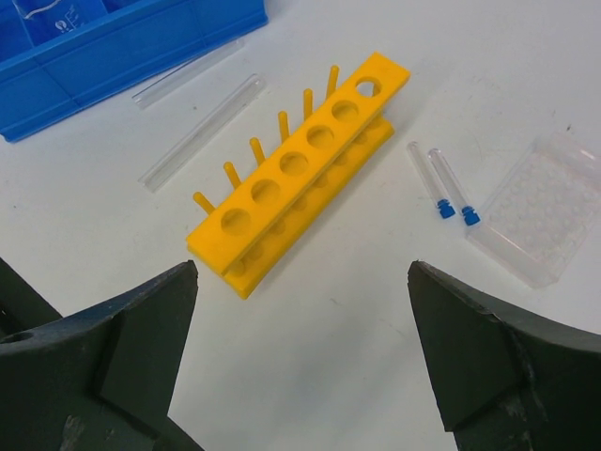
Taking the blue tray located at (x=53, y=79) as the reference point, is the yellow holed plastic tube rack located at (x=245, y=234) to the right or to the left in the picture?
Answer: right
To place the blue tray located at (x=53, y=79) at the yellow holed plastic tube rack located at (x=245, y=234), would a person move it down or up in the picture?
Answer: down
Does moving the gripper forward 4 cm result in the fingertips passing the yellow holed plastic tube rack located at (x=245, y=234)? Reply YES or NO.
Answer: NO.
